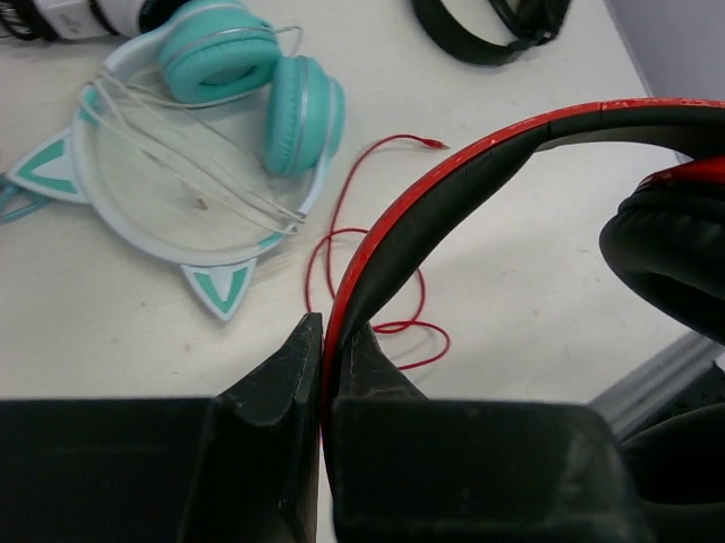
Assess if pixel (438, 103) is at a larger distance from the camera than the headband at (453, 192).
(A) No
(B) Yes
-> (B)
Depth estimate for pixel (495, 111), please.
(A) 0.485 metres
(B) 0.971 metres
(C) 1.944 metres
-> (A)
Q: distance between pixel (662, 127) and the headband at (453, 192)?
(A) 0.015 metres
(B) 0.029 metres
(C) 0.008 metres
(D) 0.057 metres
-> (D)
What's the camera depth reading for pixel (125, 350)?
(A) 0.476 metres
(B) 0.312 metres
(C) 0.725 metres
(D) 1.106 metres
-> (B)
